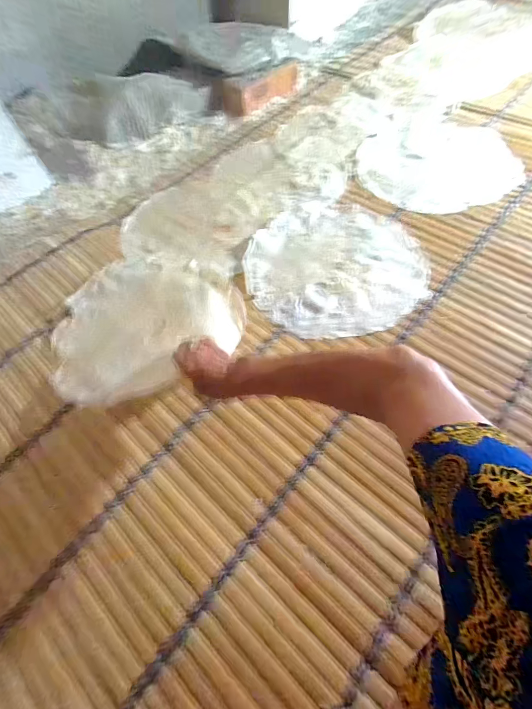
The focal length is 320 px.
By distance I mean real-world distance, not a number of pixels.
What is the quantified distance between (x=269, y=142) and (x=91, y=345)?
746mm

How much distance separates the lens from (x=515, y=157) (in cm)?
76.0

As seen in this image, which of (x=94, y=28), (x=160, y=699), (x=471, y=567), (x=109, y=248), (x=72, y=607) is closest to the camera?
(x=471, y=567)

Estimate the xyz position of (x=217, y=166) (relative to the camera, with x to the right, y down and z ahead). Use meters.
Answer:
(-0.130, -0.503, 0.856)

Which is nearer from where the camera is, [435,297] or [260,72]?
[435,297]

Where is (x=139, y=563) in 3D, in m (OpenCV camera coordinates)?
(-0.163, 0.270, 0.413)

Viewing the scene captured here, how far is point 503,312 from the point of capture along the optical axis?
56.5 cm

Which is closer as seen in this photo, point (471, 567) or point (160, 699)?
point (471, 567)

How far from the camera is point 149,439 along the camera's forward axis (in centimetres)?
49.1

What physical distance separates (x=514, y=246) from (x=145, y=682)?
0.902 metres

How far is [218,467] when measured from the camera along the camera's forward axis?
0.465 metres

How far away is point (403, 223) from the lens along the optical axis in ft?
2.284

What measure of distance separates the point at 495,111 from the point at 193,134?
2.730 feet

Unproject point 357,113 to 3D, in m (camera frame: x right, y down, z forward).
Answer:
(0.263, -0.692, 0.917)

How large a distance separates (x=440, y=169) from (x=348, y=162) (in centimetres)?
21.6

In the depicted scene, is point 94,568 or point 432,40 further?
point 432,40

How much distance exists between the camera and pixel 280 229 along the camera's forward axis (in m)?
0.695

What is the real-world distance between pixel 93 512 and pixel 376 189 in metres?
0.847

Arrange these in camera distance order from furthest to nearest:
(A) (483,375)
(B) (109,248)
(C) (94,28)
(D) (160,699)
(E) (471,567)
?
(C) (94,28)
(B) (109,248)
(A) (483,375)
(D) (160,699)
(E) (471,567)

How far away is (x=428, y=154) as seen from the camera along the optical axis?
784 mm

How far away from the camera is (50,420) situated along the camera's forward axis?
51.6 cm

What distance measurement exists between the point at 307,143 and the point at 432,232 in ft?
1.471

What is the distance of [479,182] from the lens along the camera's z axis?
0.733 metres
